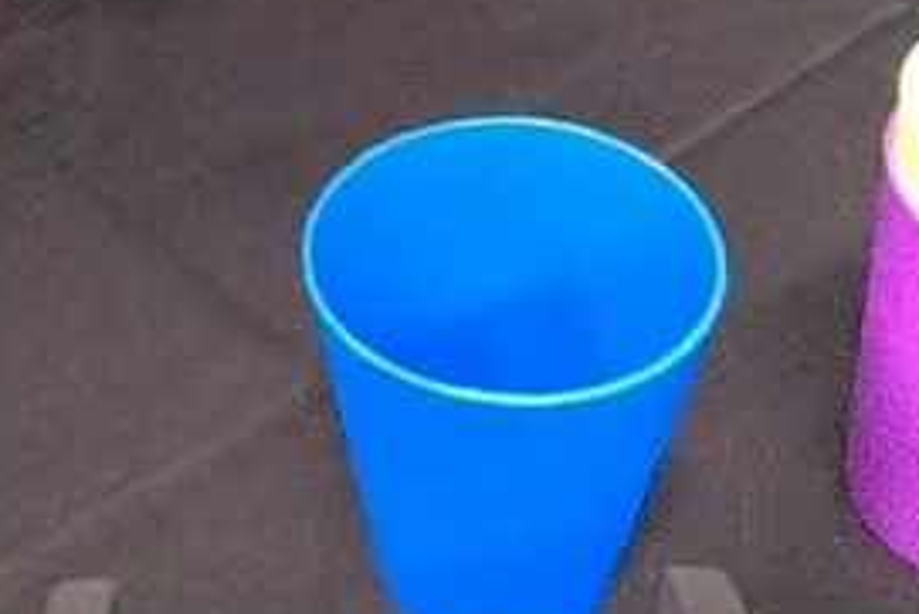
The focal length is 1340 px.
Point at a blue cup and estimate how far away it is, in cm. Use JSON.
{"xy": [513, 269], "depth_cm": 24.4}
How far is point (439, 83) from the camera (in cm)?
37.7
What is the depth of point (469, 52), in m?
0.388
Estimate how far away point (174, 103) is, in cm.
37.6
